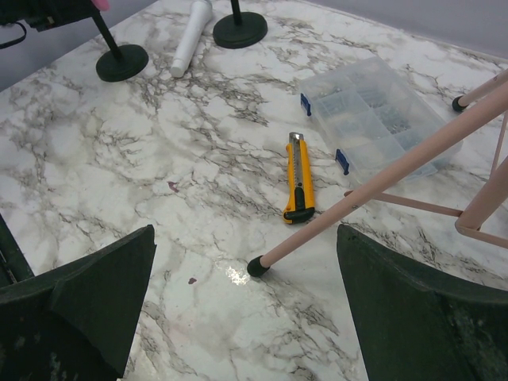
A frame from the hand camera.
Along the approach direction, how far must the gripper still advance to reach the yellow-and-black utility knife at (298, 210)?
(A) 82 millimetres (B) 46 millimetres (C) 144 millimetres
C
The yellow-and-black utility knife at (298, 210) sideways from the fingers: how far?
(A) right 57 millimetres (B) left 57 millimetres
A
